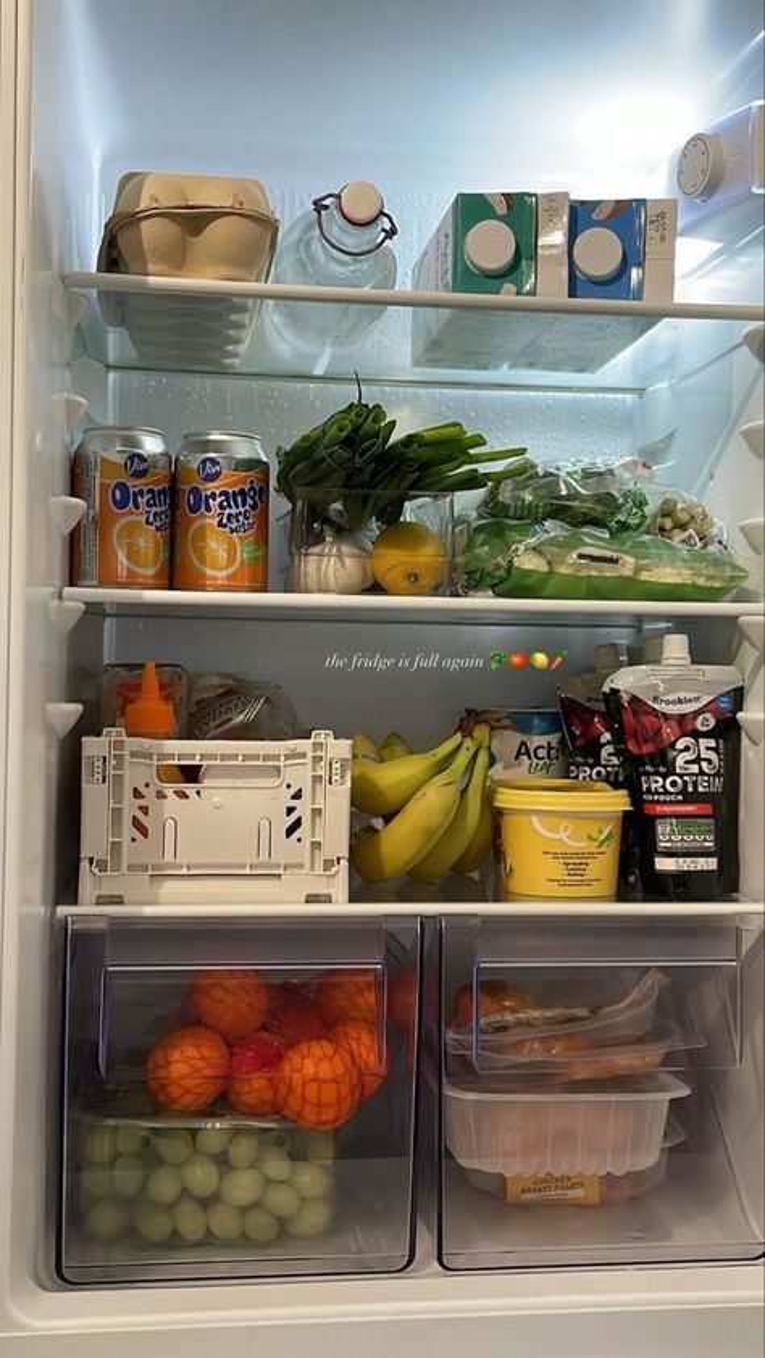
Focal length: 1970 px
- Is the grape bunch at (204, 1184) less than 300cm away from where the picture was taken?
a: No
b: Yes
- b
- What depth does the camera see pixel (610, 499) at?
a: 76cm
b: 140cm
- b
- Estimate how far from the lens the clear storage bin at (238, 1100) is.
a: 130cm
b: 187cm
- a
